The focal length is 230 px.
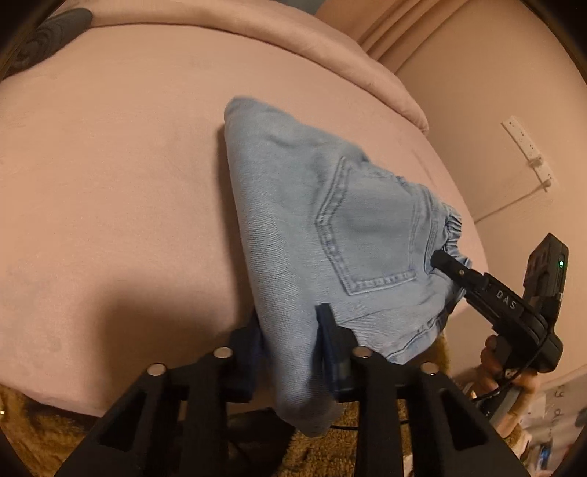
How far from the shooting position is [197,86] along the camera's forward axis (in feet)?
0.644

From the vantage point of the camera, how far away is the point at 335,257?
0.491 feet

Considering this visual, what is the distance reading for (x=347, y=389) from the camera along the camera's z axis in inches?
2.54

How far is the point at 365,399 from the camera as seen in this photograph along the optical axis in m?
0.055

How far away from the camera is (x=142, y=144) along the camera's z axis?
0.448 ft

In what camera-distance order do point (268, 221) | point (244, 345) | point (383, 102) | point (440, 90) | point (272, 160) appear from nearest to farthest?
point (244, 345) < point (268, 221) < point (272, 160) < point (383, 102) < point (440, 90)

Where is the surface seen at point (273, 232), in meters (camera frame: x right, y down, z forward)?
(-0.010, -0.009, 0.116)

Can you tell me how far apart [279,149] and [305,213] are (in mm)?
49

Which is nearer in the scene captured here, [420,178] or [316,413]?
[316,413]

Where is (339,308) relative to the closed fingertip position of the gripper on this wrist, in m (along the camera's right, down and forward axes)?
(0.029, 0.001, 0.007)

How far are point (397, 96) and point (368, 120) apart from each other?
0.372m

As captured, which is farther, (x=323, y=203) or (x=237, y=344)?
(x=323, y=203)

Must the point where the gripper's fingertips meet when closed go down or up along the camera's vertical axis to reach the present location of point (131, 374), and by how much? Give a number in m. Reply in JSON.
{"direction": "down", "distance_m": 0.029}

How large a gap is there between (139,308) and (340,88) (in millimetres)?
568

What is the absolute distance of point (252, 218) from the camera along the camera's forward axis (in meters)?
0.118

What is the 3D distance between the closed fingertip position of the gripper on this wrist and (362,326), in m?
0.050

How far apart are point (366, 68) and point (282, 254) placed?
27.88 inches

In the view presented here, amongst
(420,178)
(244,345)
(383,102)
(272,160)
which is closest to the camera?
(244,345)

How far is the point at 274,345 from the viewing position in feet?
0.322

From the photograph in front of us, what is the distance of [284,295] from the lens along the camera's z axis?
10.5cm

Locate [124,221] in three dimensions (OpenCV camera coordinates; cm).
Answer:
(-10.4, -1.8, 11.1)

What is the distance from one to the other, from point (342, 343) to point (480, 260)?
625 millimetres

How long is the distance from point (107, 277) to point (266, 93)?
0.286m

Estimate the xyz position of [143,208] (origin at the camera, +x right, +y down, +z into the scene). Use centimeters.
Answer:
(-9.6, -2.7, 12.1)

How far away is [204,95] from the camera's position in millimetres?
195

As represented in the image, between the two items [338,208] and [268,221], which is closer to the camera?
[268,221]

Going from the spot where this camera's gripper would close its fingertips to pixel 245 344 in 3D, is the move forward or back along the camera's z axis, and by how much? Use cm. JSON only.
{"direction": "back", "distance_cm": 4.3}
